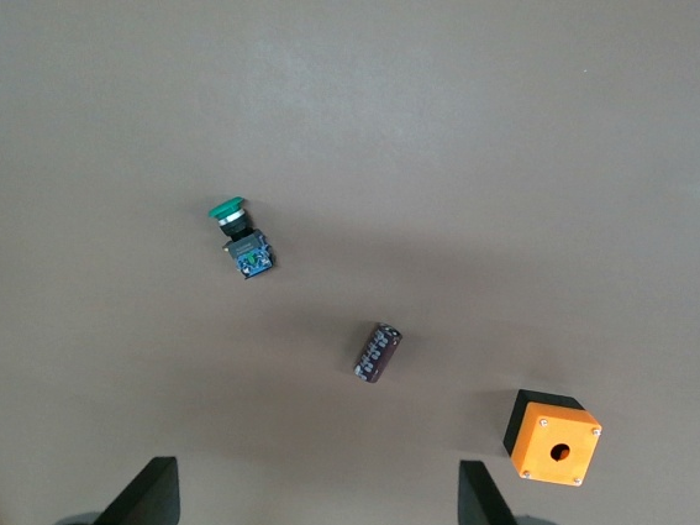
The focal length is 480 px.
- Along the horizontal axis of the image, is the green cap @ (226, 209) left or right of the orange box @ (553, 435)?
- left
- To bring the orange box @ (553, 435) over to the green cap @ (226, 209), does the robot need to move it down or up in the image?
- up
